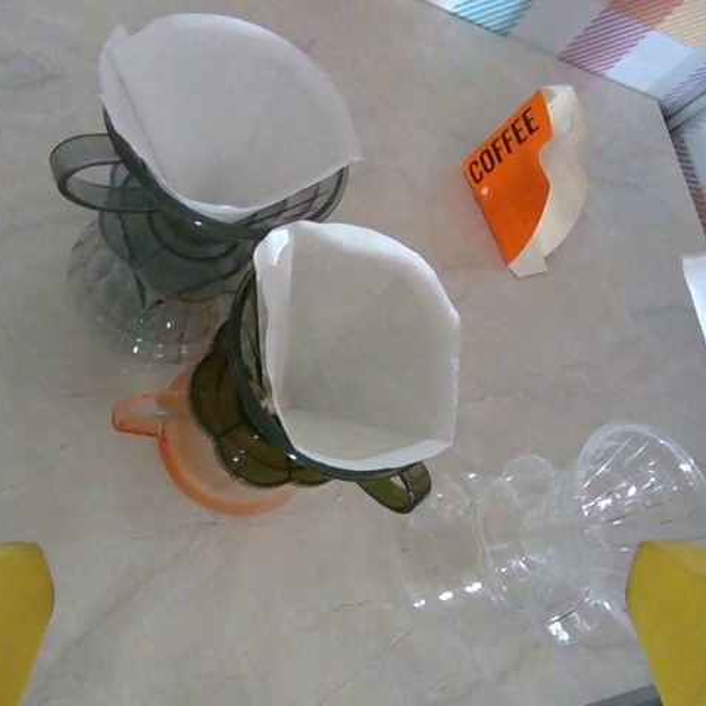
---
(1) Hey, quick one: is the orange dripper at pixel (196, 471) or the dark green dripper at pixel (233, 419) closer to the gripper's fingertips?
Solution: dark green dripper
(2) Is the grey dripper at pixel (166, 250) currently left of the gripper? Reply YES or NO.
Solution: YES
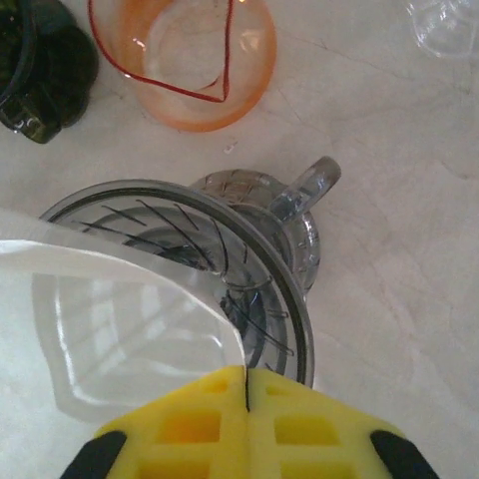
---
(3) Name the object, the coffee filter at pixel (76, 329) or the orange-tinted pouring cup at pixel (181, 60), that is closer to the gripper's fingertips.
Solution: coffee filter
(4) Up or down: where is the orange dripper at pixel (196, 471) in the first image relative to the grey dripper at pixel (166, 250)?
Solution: down
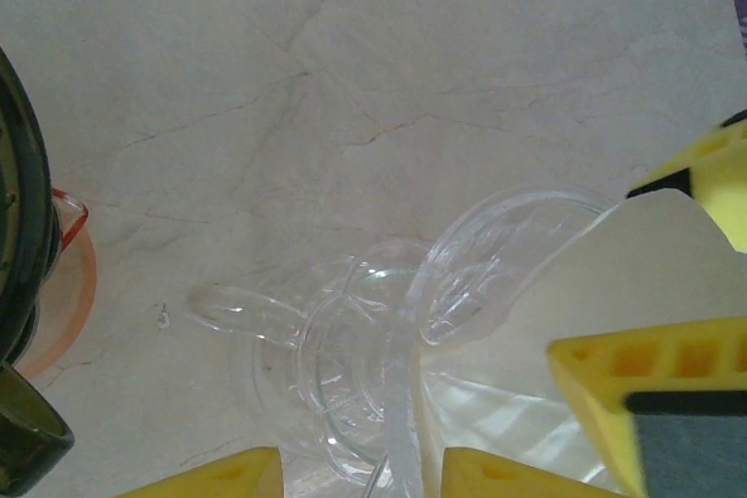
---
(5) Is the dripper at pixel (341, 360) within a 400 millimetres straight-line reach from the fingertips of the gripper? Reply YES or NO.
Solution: YES
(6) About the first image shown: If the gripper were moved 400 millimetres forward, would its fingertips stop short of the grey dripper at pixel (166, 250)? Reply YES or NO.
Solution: NO
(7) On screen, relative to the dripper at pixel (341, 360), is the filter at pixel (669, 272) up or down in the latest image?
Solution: up
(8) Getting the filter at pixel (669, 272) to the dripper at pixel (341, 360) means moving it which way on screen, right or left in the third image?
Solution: left
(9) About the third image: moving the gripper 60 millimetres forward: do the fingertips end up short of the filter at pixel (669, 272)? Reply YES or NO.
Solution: NO
